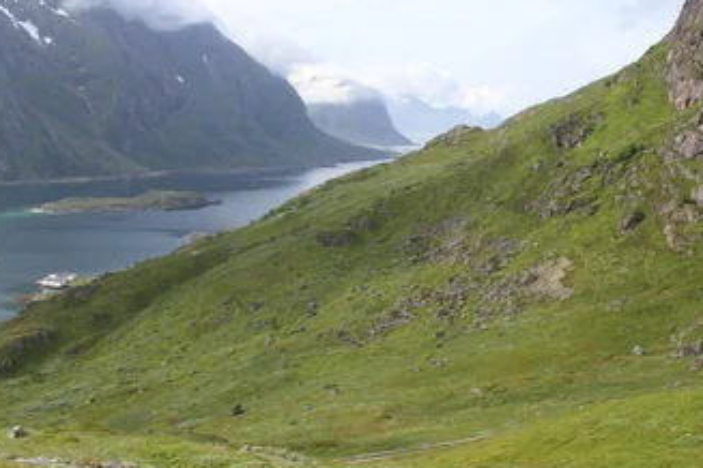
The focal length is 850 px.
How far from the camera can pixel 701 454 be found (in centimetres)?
4939

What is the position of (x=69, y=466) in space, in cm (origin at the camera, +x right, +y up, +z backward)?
(-1298, -1079, -3881)

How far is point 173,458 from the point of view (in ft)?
156

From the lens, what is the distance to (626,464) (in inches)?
1958

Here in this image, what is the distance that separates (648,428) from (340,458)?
89.8ft

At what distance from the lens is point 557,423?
6301 cm

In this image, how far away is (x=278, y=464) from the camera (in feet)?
154

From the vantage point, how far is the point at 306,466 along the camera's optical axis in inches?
1925

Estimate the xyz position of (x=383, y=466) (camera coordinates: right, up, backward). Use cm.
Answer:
(207, -1497, -5369)

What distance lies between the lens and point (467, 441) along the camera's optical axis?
72.2m

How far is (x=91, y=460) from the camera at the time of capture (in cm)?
4326

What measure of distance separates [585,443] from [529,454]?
12.6 feet

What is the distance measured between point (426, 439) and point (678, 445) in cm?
2825

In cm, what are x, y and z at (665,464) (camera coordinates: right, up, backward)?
(1823, -1345, -4857)

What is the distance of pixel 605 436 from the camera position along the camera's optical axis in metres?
56.1

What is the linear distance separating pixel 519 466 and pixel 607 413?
15695 mm
